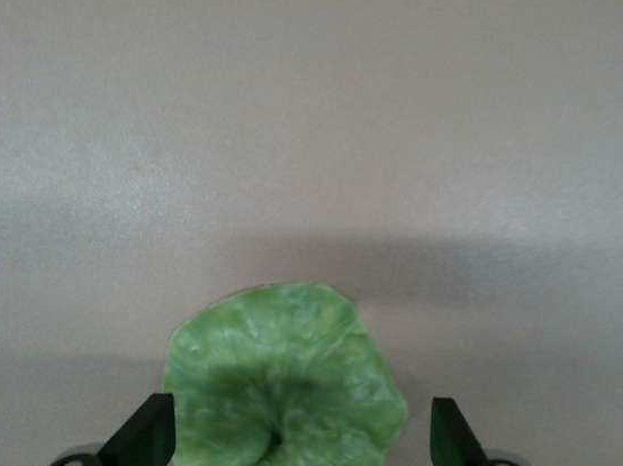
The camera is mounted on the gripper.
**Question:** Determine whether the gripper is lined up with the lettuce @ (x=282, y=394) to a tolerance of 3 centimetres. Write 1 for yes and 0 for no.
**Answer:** 1

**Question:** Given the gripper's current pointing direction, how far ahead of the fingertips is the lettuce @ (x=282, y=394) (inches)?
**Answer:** 1.3

